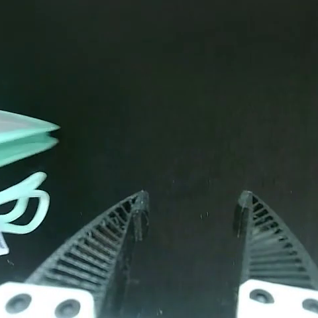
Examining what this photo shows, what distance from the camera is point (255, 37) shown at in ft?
1.03

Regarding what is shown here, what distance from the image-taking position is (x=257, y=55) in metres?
0.31

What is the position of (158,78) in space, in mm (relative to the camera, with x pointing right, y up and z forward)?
(-1, 84, 311)

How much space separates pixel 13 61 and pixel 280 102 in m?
0.28

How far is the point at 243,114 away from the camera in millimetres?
301

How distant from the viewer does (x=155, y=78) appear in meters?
0.31

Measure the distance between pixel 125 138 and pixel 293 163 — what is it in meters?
0.17

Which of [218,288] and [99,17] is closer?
[218,288]

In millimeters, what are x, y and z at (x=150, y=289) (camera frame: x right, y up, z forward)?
(-8, -121, 277)

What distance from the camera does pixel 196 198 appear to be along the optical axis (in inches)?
11.36

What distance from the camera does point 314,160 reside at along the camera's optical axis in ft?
0.95

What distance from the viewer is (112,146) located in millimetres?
301

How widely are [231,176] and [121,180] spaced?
0.11 meters

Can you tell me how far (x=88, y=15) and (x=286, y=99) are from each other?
229 mm

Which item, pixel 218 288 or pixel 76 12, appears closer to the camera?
pixel 218 288

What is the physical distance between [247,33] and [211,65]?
0.171 feet

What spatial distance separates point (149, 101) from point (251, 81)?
107 mm

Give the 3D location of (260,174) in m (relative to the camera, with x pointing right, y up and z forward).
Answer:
(0.100, -0.015, 0.290)

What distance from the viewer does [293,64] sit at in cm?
30.8

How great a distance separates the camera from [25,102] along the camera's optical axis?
312 mm
